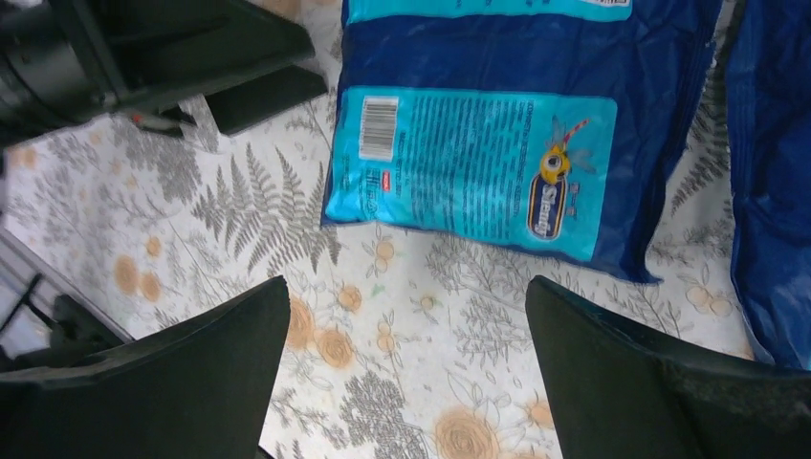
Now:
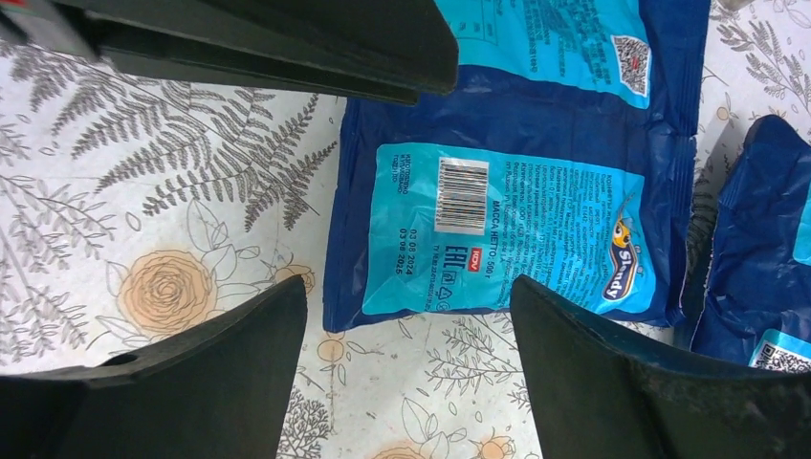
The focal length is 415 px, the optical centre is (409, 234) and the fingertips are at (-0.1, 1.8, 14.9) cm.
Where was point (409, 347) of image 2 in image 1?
[438, 331]
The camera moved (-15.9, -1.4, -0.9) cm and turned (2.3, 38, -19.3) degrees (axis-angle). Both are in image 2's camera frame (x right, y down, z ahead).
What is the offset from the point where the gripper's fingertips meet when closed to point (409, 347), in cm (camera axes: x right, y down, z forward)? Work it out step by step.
Same point in image 1: (438, 331)
Lens distortion: small
Corrected for the turn = (438, 331) rotated by (-2.3, -38, 19.3) degrees = (83, 324)
Shift in x = 83 - 409 = -326 px
Pixels from centre = 83 - 409 = -326 px
Depth = (focal length * move right - pixels from centre * move ahead) / shift = (415 * (-15.9) - (-326) * (-0.9)) / (-326) = (-6598.5 - 293.4) / (-326) = -6891.9 / (-326) = 21.1 cm
Right of the camera = (x - centre x) * depth / focal length = (409 - 409) * 21.1 / 415 = 0.0 cm
Down from the camera = (y - centre y) * depth / focal length = (347 - 234) * 21.1 / 415 = 5.7 cm
Offset = (right, down, depth) - fingertips = (0.0, 5.7, 21.1) - (-0.1, 1.8, 14.9) = (0.1, 3.9, 6.2) cm
If I closed now, would that point be between the fingertips? no
